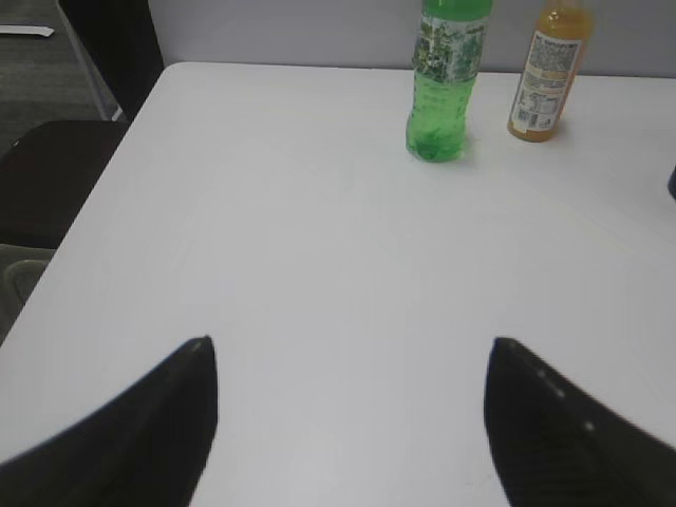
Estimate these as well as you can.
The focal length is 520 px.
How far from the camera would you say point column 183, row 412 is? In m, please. About 0.097 m from the camera.
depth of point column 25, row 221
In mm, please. Around 852 mm.
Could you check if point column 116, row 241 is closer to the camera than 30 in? yes
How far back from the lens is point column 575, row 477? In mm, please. Looks like 80 mm.
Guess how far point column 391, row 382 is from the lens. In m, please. Maybe 0.386 m.
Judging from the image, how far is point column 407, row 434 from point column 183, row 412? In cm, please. They're about 29.1 cm apart.
